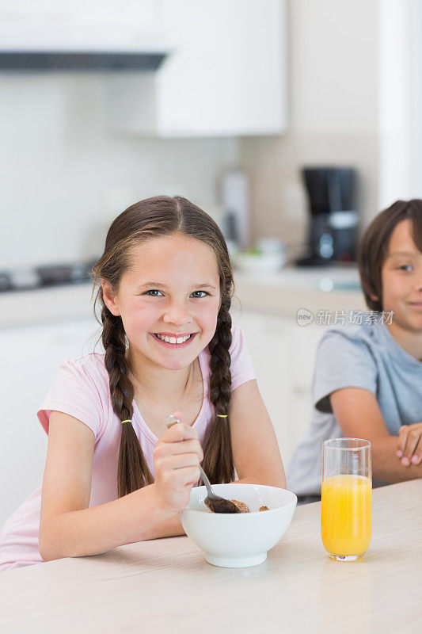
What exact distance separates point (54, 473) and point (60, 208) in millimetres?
2431

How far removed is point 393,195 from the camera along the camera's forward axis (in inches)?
130

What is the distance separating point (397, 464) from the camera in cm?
146

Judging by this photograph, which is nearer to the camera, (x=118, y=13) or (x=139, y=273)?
(x=139, y=273)

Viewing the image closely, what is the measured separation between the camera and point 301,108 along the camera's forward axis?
11.7 ft

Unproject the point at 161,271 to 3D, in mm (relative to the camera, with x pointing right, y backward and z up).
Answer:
(-73, -1249, 67)

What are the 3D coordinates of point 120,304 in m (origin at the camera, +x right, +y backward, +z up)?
(-0.14, -1.34, 0.02)

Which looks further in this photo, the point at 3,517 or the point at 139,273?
the point at 3,517

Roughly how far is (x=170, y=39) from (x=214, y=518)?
8.46 ft

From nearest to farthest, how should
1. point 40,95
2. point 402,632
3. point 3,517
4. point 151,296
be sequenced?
1. point 402,632
2. point 151,296
3. point 3,517
4. point 40,95

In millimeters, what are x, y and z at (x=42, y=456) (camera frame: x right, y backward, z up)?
(-572, -2891, -472)

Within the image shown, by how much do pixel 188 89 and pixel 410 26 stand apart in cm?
87

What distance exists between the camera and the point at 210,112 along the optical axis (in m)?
3.42

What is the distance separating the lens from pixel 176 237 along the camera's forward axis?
1.28m

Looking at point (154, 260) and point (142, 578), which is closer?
point (142, 578)

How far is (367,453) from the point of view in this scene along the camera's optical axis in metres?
1.06

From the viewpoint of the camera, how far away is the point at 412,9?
318cm

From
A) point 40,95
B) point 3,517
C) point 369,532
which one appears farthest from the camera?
point 40,95

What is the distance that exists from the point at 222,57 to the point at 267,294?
3.34 feet

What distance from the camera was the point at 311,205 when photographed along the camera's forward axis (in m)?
3.48

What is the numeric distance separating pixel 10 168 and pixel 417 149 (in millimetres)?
1580

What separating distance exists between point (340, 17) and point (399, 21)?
0.84ft

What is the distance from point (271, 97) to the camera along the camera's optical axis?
3568mm
